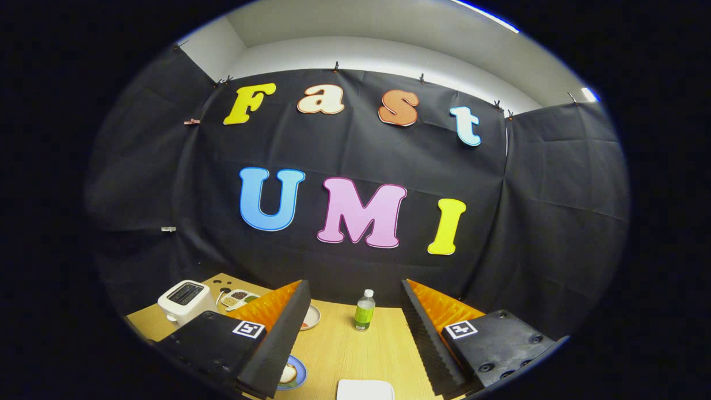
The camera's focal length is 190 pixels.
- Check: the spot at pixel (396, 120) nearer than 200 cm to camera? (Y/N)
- Y
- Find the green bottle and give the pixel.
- (364, 310)
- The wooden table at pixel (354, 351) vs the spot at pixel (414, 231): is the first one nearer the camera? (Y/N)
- Y
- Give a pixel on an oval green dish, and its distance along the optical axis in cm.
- Oval green dish not found
